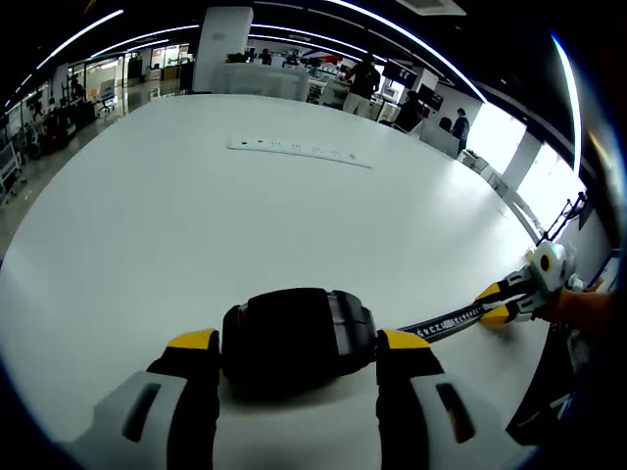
How far is the black rounded tape-measure case at (299,333) located from the spot at pixel (397,211)?
[A] 18 centimetres
[B] 51 centimetres
[C] 10 centimetres
[D] 30 centimetres
D
Depth-wise, which is further back, the spot at pixel (288,125) or the black rounded tape-measure case at (299,333)?
[A] the black rounded tape-measure case at (299,333)
[B] the spot at pixel (288,125)
B
Taking depth into account, what's the distance between the spot at pixel (313,225) and the spot at pixel (288,125)?
[A] 37 centimetres
[B] 14 centimetres
[C] 23 centimetres
A
